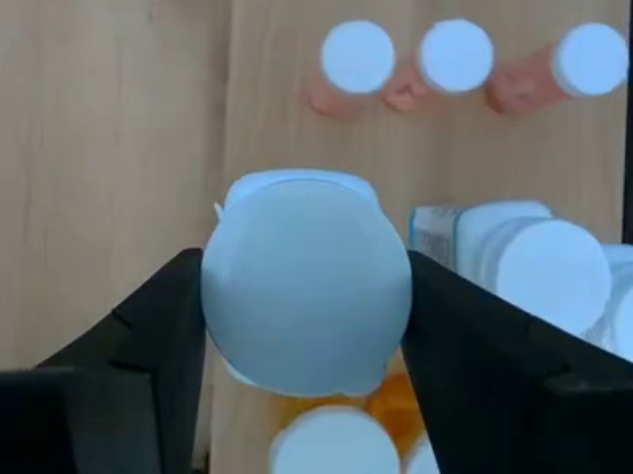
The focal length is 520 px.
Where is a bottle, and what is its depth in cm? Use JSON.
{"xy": [576, 68], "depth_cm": 18.9}
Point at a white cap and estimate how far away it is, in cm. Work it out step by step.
Pixel: (358, 50)
Opposite edges: (321, 57), (395, 57)
Size in pixels = 395 - 321 = 74 px
Actual size: about 2.7 cm
Depth = focal length * actual size / size in pixels = 520 * 2.7 / 74 = 19.0 cm
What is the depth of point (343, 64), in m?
0.185
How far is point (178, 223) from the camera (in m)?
0.286
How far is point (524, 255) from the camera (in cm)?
16.6
